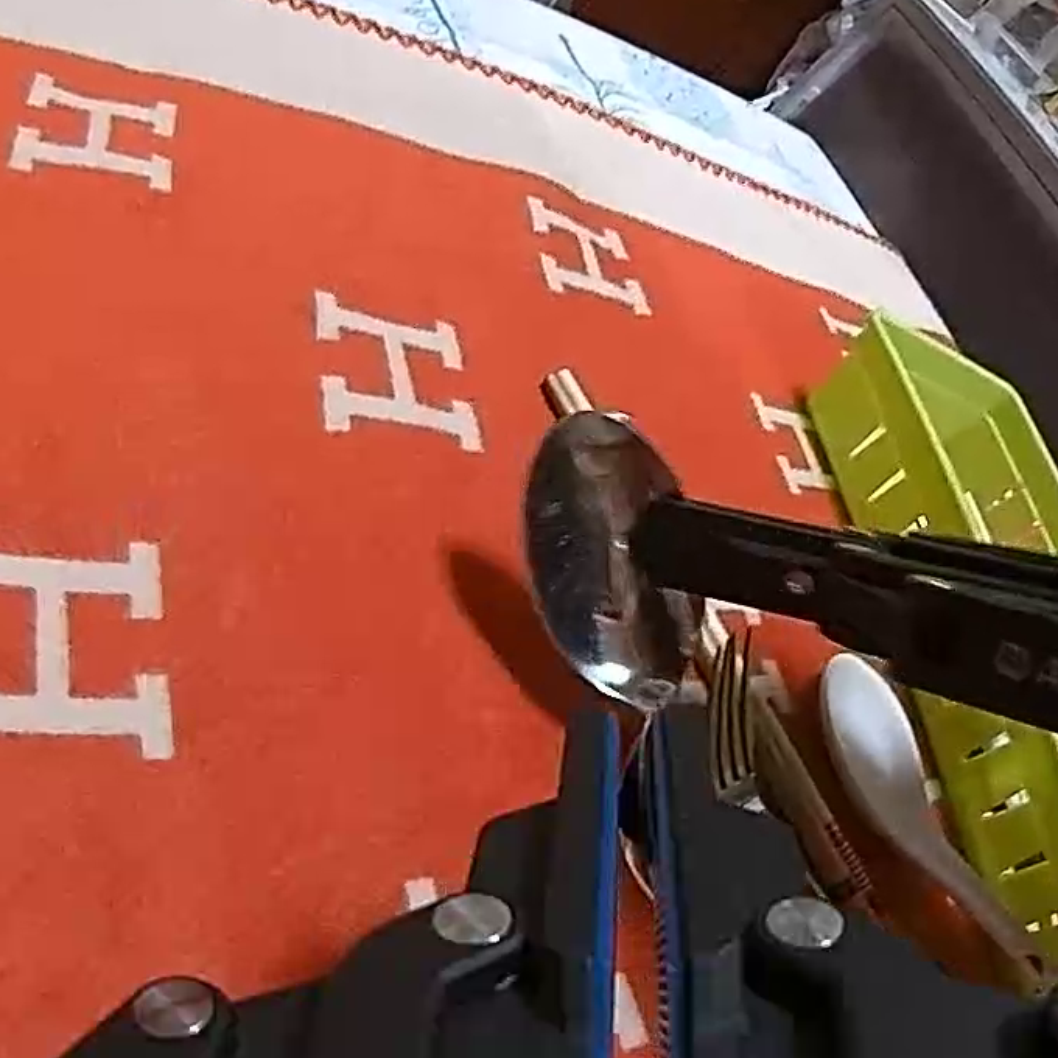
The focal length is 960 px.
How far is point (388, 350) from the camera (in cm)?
24.6
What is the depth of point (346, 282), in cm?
25.0
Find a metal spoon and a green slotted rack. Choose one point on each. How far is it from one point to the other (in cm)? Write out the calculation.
Metal spoon: at (579, 562), depth: about 21.7 cm
Green slotted rack: at (948, 500), depth: about 31.2 cm
Gap across the image: about 12.2 cm
Depth gap = 31.2 - 21.7 = 9.5 cm
Total distance = sqrt(gap across the image^2 + depth gap^2) = sqrt(12.2^2 + 9.5^2) = 15.5 cm
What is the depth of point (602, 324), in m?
0.317
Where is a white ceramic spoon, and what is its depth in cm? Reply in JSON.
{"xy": [870, 749], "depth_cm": 26.5}
